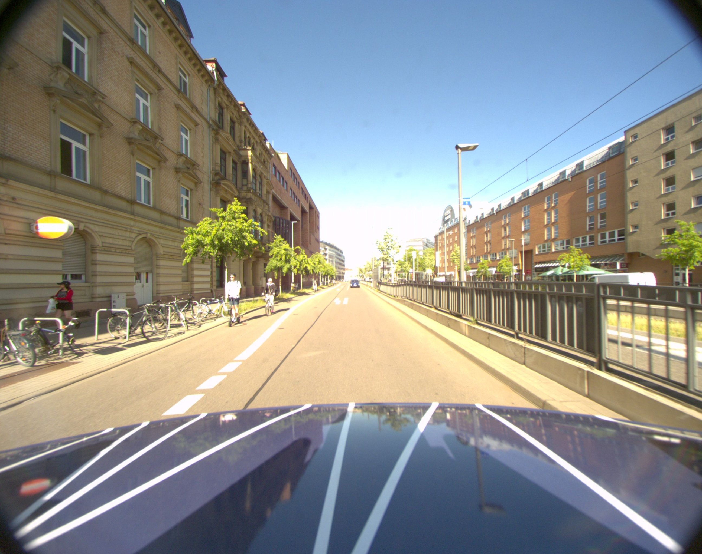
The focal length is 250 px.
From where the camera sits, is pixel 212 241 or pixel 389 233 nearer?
pixel 212 241

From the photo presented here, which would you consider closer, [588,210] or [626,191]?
[626,191]

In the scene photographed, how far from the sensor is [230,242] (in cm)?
1373

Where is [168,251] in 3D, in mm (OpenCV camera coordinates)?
(-10160, -1532, 13634)

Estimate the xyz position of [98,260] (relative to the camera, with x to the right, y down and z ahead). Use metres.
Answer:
(-10.22, -0.78, 9.93)

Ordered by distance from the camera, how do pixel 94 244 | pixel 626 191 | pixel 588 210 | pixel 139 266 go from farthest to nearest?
pixel 588 210
pixel 626 191
pixel 139 266
pixel 94 244

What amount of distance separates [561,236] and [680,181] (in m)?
15.9

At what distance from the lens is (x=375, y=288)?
3296 cm

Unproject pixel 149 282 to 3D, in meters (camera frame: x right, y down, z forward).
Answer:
(-10.63, 0.13, 12.89)

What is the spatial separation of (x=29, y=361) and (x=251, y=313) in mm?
9333

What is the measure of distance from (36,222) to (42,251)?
37.7 inches

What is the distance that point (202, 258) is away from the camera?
14.7 meters

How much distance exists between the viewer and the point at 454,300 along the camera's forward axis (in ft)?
22.0

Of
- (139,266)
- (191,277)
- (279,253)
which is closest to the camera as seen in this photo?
(139,266)

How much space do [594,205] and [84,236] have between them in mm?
55018

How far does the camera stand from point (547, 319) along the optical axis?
3425 millimetres

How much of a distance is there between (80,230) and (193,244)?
3980 millimetres

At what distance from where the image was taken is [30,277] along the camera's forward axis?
782cm

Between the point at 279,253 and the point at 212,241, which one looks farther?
the point at 279,253

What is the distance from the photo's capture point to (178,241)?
47.0 feet

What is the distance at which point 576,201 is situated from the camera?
124ft

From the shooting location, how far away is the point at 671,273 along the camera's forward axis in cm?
2719

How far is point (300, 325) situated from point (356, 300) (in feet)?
33.5
